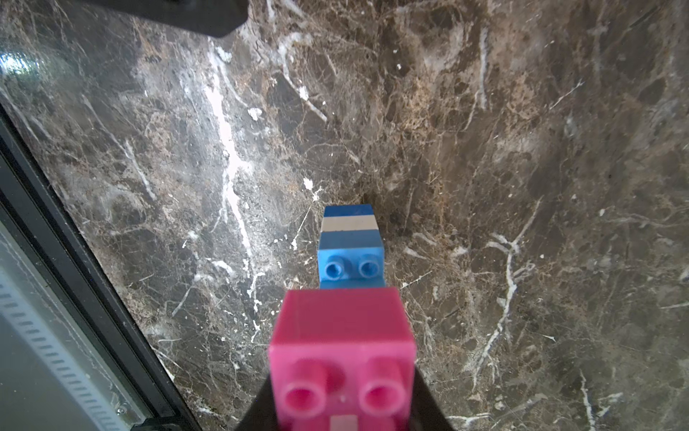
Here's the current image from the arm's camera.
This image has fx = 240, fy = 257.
the spot at pixel (x=427, y=117)/the spot at pixel (x=178, y=385) farther from lens = The spot at pixel (x=178, y=385)
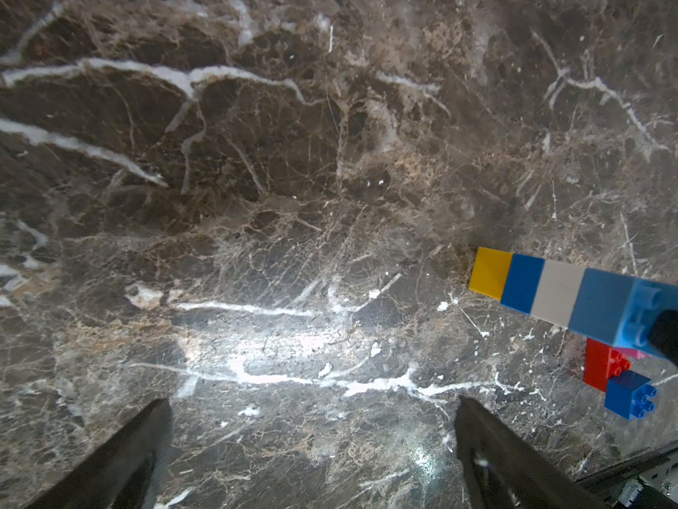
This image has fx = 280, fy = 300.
the spot at pixel (x=538, y=119)/the spot at pixel (x=19, y=211) farther from lens = The spot at pixel (x=538, y=119)
